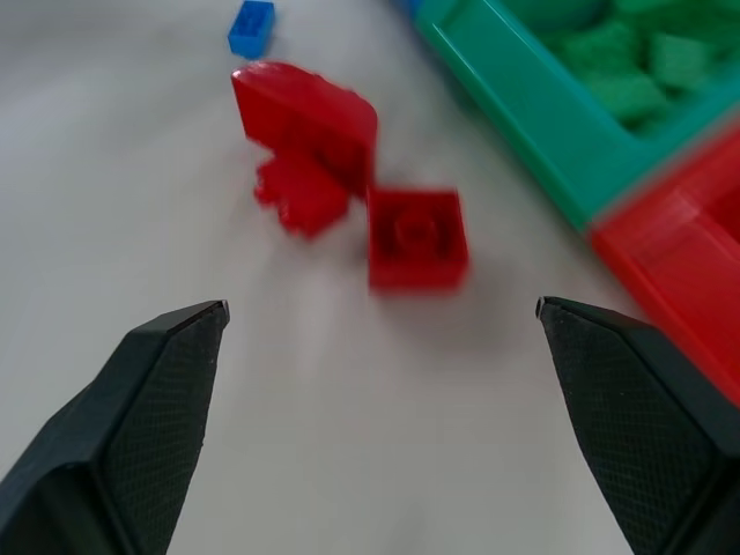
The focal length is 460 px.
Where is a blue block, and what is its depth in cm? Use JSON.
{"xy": [250, 31], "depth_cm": 21.7}
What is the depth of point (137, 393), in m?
0.062
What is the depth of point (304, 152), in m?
0.179
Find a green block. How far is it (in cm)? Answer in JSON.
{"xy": [682, 60], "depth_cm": 18.7}
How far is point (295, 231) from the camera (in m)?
0.187
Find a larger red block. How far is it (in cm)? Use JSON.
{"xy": [668, 243], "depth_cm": 13.6}
